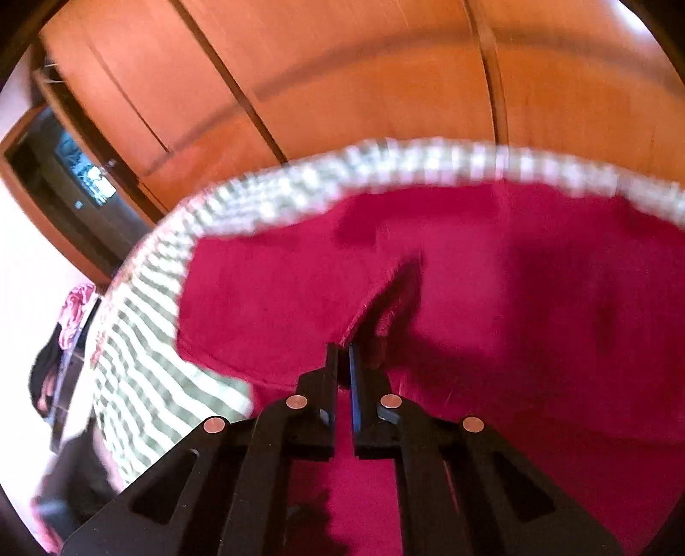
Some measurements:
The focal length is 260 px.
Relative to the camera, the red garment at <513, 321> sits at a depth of 5 inches.
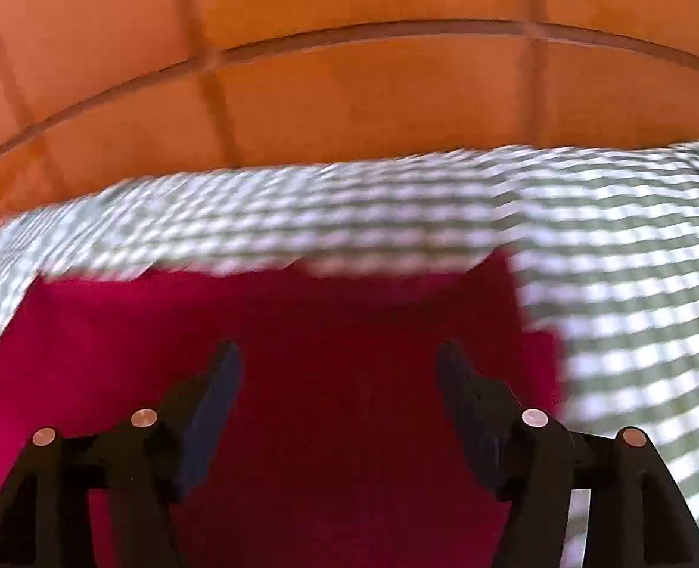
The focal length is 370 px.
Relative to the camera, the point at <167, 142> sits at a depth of 18 inches.
